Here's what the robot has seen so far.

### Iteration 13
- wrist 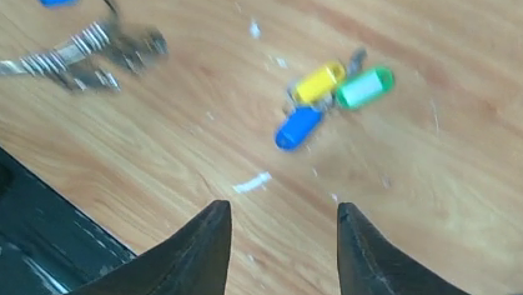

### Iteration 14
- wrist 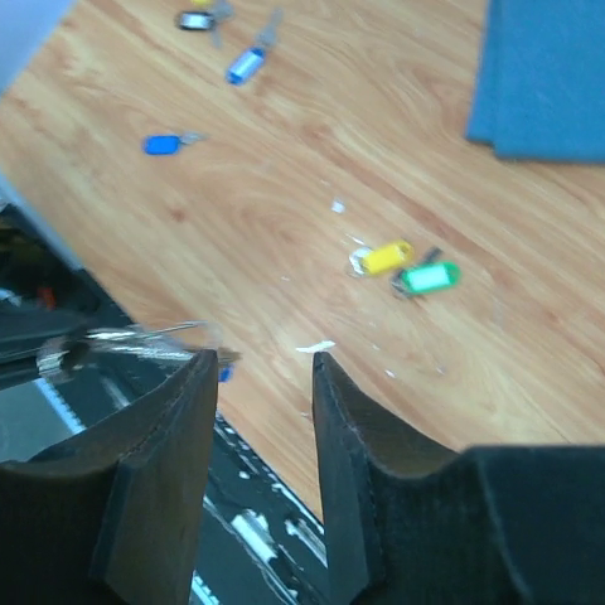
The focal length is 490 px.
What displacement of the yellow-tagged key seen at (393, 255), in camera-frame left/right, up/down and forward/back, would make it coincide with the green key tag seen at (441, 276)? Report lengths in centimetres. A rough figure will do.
4 cm right; 2 cm down; 2 cm back.
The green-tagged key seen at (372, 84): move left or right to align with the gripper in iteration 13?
Left.
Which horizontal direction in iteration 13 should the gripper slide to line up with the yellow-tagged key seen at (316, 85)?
Right.
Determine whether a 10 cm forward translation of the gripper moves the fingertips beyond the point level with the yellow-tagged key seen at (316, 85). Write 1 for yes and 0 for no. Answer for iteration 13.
0
